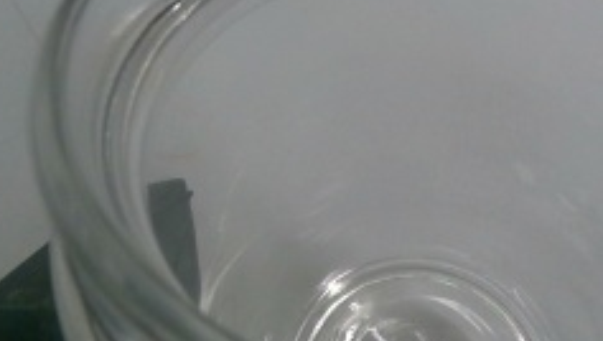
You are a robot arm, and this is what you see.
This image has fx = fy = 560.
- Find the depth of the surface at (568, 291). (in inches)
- 7.6 inches
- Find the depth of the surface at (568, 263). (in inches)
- 7.8 inches
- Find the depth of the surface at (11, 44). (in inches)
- 11.4 inches
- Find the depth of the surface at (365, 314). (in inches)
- 7.6 inches
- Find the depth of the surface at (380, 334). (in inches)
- 7.4 inches
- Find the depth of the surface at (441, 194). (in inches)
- 8.6 inches
